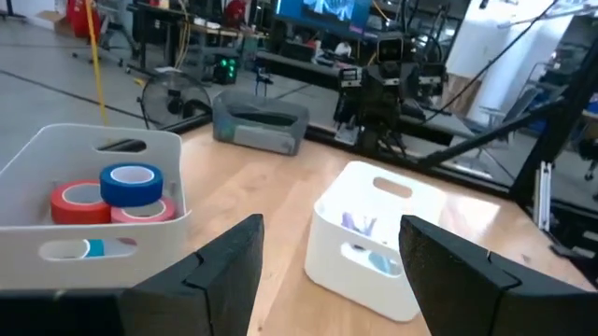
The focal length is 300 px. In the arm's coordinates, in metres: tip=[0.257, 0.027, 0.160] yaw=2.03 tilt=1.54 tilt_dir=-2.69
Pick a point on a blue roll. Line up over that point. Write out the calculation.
Blue roll: pixel (131, 181)
Spot straight below the gripper: below the image
Offset right in the image ≈ -0.178 m
Offset up in the image ≈ 0.211 m
Image right, in the arm's axes = (cos(yaw), sin(yaw)) = (cos(2.03), sin(2.03)) = (-0.443, 0.896)
Image up, in the arm's axes = (-sin(yaw), cos(yaw)) = (-0.896, -0.443)
Move = offset right × image right + offset up × image up = -0.178 × (-0.443, 0.896) + 0.211 × (-0.896, -0.443) = (-0.110, -0.253) m
New position = tip + move = (0.257, 0.027) + (-0.110, -0.253) = (0.147, -0.226) m
Distance to move = √((-0.110)² + (-0.253)²) = 0.276 m
Lined up to begin with (within 0.02 m)? 0.276 ≥ 0.02, so no
